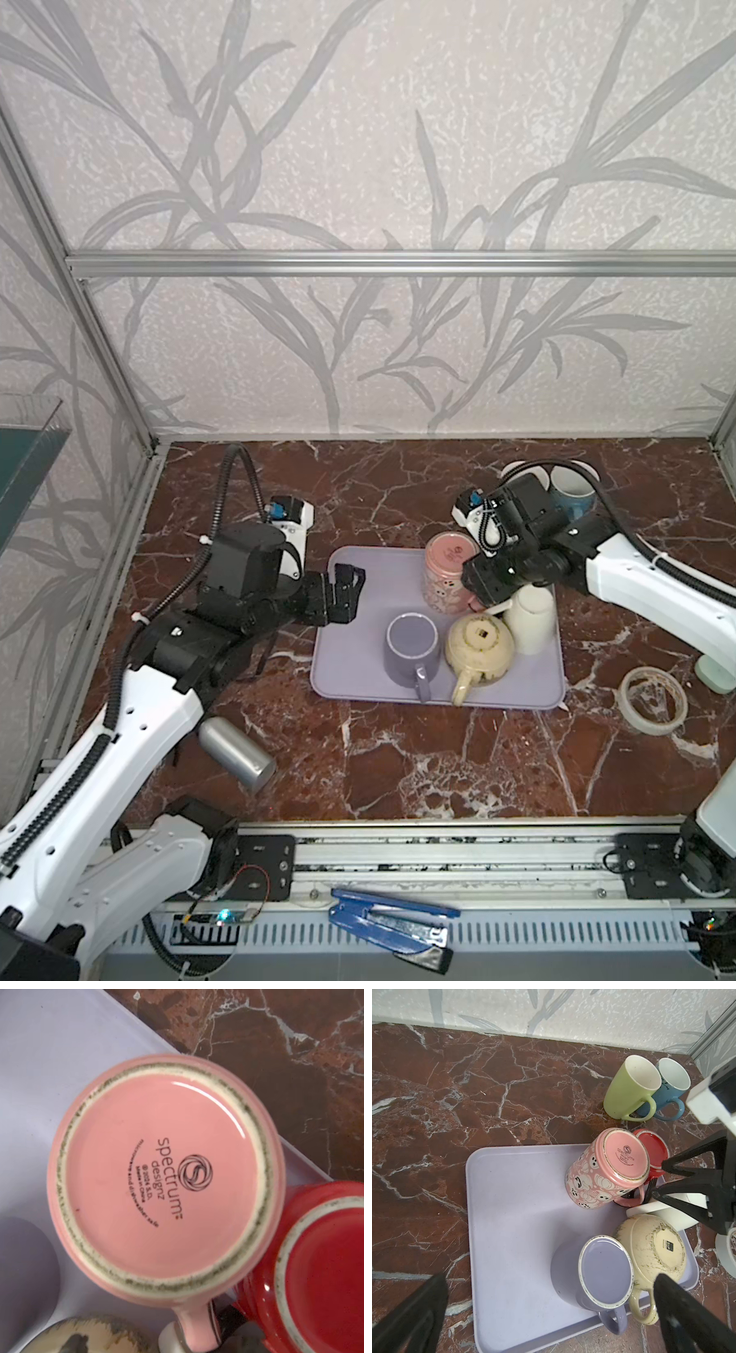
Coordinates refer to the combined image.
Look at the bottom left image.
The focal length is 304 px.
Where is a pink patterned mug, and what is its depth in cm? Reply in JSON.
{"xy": [164, 1179], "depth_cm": 10.8}
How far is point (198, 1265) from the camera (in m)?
0.100
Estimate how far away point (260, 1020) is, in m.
0.230
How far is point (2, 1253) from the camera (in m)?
0.166
